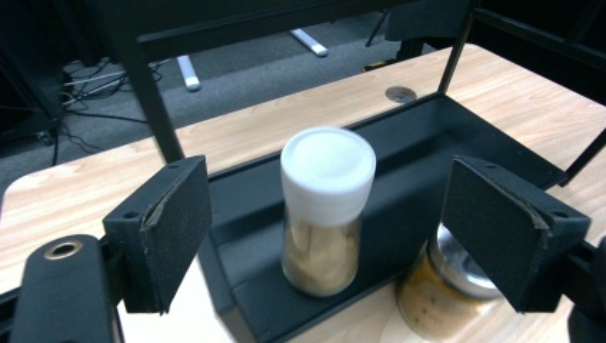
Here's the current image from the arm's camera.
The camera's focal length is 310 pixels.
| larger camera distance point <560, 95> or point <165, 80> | Point <165, 80> |
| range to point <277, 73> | 2.01 m |
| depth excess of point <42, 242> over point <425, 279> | 0.10 m |
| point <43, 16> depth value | 1.80 m |
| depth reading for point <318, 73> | 2.01 m |
